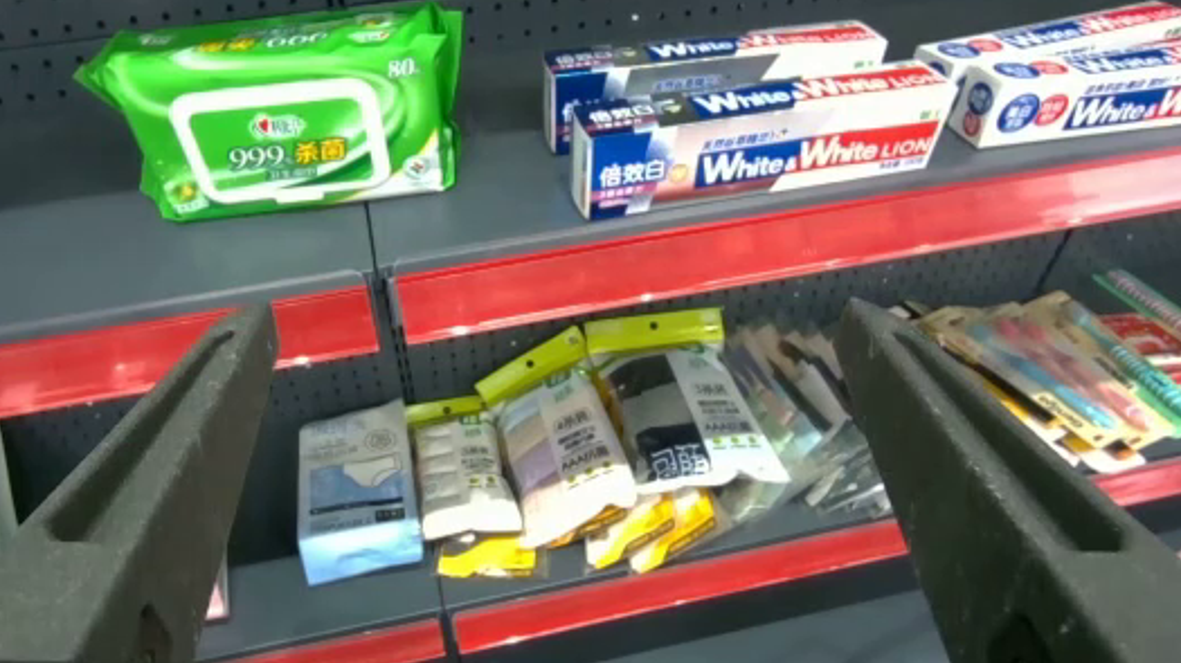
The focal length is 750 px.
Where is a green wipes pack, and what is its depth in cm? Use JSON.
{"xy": [284, 109], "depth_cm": 41.7}
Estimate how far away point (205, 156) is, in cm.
43.5
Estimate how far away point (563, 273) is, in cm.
42.8
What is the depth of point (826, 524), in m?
0.72
